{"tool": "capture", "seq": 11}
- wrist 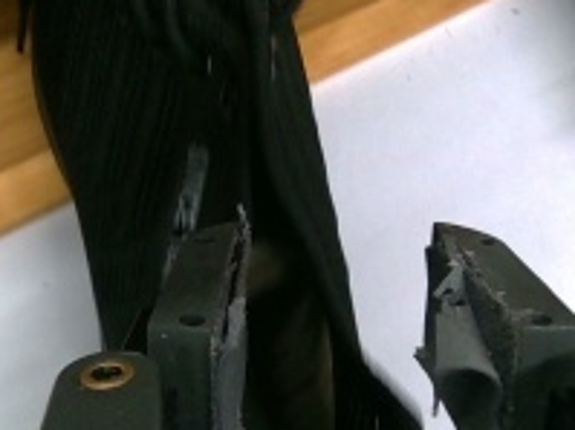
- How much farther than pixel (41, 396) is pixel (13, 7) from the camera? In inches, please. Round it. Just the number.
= 2
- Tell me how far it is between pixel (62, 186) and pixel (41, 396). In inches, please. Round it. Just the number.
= 3
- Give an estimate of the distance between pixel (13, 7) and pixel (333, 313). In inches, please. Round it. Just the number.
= 9
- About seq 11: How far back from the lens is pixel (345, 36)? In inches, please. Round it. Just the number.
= 11
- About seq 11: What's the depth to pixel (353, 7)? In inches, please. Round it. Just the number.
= 12
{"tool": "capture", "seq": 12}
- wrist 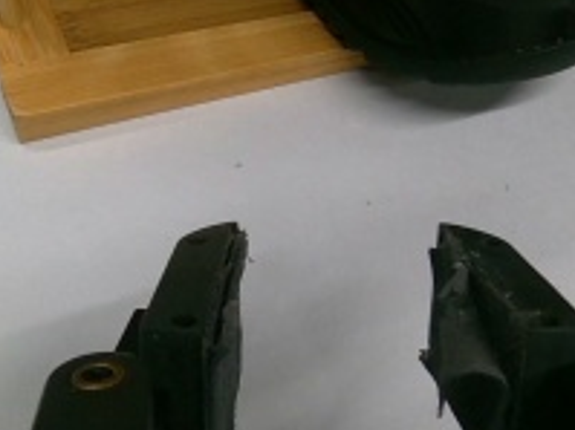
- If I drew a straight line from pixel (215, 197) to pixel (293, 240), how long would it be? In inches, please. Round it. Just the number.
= 1
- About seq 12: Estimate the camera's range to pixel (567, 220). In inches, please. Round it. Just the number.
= 7
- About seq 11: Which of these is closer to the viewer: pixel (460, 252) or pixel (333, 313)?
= pixel (460, 252)
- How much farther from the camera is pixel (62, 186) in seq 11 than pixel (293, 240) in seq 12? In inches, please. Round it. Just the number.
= 3
